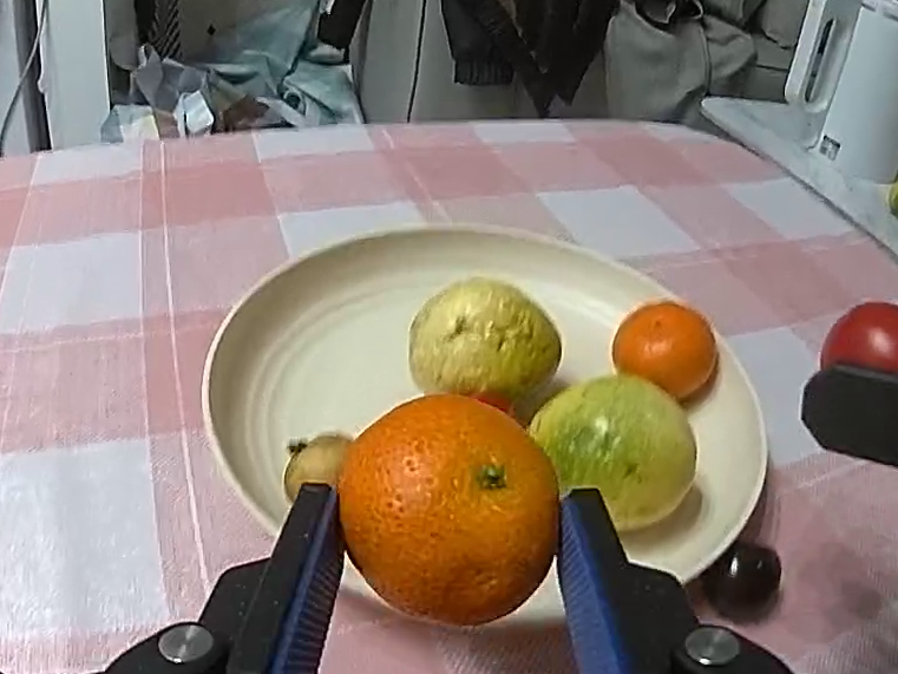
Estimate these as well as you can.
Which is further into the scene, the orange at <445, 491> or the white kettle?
the white kettle

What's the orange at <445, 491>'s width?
0.037 metres

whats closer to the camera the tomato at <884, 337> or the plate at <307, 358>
the tomato

